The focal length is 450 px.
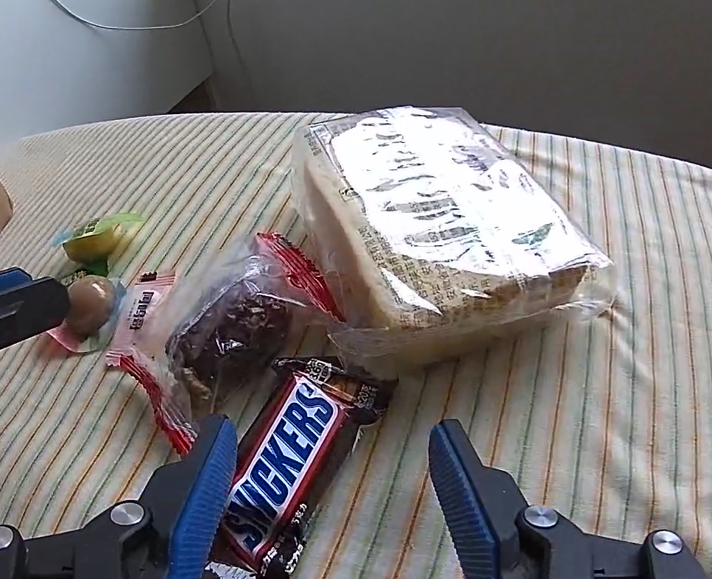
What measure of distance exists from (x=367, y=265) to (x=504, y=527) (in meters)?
0.09

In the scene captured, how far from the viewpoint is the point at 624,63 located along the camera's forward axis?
46.8 cm

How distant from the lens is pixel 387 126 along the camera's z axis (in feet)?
0.58

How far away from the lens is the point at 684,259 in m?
0.17

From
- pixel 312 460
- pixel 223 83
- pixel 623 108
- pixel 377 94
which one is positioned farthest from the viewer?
pixel 223 83

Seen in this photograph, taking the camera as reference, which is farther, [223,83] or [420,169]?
[223,83]

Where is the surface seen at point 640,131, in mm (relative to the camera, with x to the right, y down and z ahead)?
(405, -227, 524)

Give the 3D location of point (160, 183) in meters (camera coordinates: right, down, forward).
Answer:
(-0.115, -0.064, 0.247)

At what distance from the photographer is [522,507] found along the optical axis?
7.3 cm

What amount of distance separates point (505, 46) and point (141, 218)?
51.8 cm

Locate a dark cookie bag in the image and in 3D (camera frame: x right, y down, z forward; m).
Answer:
[234, 330], at (-0.039, 0.013, 0.142)

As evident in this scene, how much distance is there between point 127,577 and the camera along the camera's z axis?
2.22 inches

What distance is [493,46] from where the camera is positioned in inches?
20.71

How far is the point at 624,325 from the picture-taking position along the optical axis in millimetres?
151

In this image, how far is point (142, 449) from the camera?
0.14 meters

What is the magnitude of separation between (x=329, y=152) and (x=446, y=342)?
82 mm

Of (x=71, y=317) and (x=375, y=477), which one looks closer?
(x=375, y=477)

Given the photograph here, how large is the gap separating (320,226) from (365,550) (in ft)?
0.38
